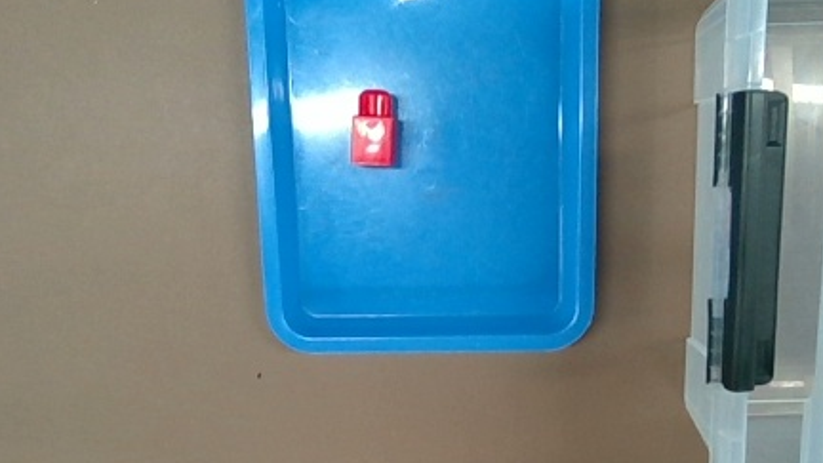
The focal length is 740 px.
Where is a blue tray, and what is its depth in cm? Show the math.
Pixel: (460, 10)
Opposite edges: (255, 130), (594, 127)
Span in pixels = √((594 − 255)² + (130 − 127)²) = 339 px
True span ≈ 26.0 cm
Depth = focal length × true span ÷ span in pixels = 740 × 26.0 ÷ 339 = 56.8 cm
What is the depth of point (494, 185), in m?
0.596
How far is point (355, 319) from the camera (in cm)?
61.7
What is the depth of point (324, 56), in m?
0.577
